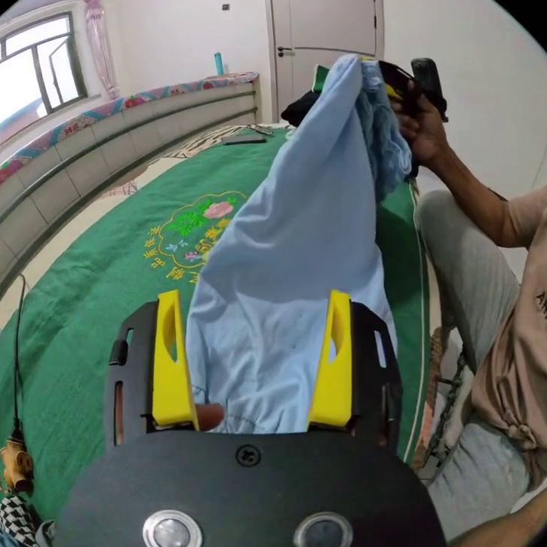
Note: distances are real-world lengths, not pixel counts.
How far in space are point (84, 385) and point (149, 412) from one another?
1.030 ft

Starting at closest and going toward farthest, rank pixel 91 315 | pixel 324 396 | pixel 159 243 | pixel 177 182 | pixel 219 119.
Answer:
pixel 324 396 → pixel 91 315 → pixel 159 243 → pixel 177 182 → pixel 219 119

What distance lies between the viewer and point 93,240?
418 mm

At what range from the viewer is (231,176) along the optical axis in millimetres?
609

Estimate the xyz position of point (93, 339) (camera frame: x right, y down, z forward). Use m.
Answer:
(-0.300, 0.104, 0.263)

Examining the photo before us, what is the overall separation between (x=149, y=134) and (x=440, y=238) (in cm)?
163.3

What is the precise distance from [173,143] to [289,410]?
1.79 metres

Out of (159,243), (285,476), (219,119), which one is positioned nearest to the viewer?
(285,476)

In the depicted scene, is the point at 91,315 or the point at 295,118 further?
the point at 295,118

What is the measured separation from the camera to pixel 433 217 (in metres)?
0.40

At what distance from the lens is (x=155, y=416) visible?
0.173 ft

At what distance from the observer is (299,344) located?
252 mm

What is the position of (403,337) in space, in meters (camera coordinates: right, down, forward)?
(0.195, 0.090, 0.275)

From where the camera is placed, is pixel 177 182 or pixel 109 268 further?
pixel 177 182

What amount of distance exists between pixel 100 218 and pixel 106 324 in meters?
0.40

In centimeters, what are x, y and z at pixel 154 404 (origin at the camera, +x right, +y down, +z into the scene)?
(-4.0, 4.4, 5.6)

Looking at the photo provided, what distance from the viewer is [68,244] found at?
44.1cm

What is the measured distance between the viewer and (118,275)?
35.7 centimetres

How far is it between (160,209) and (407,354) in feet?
2.02

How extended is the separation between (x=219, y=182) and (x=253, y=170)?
0.398 feet

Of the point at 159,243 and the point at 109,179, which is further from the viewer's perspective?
the point at 109,179

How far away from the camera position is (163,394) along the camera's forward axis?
60 millimetres

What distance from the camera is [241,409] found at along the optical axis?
0.666 ft
